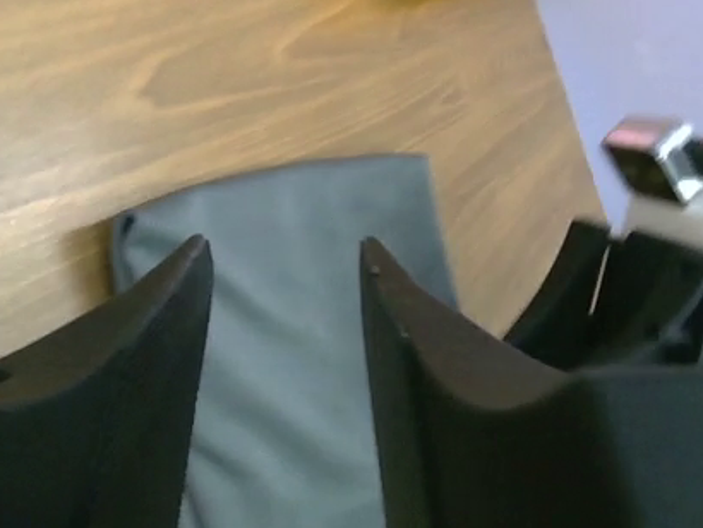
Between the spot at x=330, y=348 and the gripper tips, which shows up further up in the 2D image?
the gripper tips

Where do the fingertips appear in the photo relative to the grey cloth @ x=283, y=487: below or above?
above

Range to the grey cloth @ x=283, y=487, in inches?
12.3 in

